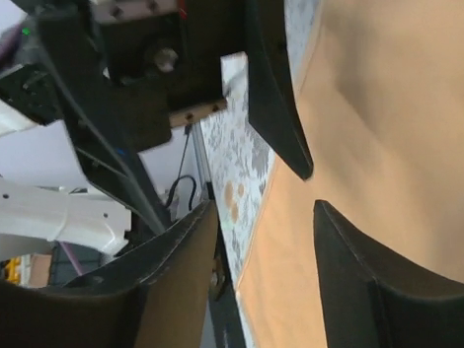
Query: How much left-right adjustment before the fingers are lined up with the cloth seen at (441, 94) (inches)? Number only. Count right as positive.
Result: 3.9
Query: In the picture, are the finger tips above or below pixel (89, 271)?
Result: above
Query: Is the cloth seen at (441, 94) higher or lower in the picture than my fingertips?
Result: higher
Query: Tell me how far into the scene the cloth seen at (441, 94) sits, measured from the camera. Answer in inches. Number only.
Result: 8.5
